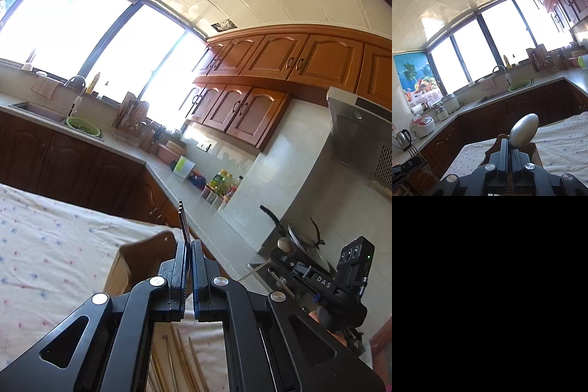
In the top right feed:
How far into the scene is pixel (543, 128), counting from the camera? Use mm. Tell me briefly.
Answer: The distance from the camera to pixel (543, 128) is 491 millimeters.
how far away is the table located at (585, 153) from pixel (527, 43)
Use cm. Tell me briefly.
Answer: The Euclidean distance from pixel (527, 43) to the table located at (585, 153) measures 172.4 centimeters.
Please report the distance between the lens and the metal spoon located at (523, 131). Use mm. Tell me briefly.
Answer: In this image, the depth of the metal spoon located at (523, 131) is roughly 96 millimeters.
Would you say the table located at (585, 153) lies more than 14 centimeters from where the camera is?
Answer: yes
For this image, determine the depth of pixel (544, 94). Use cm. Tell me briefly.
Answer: The depth of pixel (544, 94) is 113.7 centimeters.
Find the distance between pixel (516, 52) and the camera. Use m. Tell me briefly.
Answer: Relative to the camera, pixel (516, 52) sits at a depth of 1.735 meters.
